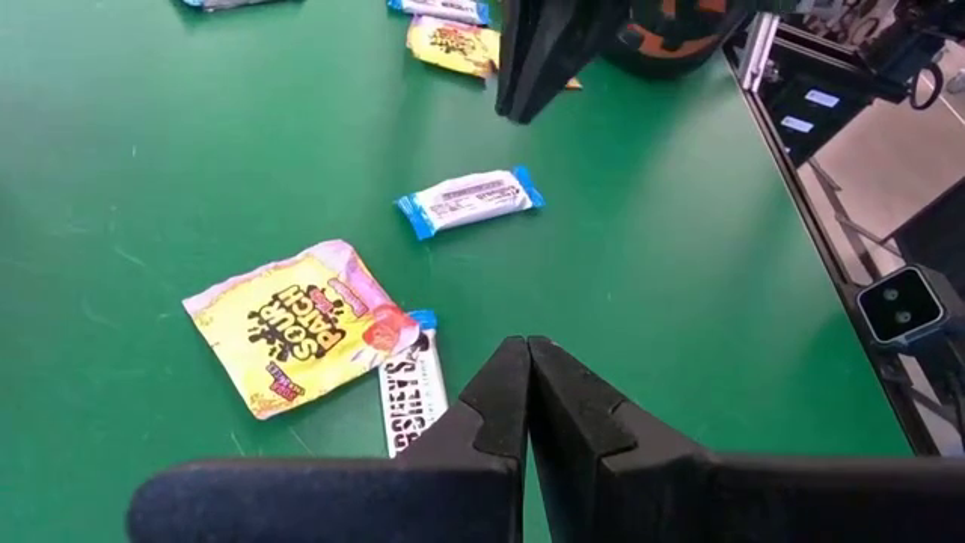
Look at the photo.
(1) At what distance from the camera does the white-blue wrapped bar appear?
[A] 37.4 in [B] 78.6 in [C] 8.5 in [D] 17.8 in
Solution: [C] 8.5 in
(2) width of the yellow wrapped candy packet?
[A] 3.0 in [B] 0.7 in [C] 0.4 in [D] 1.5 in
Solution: [A] 3.0 in
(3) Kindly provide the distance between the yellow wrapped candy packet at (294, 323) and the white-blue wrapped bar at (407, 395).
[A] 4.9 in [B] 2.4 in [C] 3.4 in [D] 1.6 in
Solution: [B] 2.4 in
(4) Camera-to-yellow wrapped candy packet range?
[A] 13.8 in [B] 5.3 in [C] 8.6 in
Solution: [C] 8.6 in
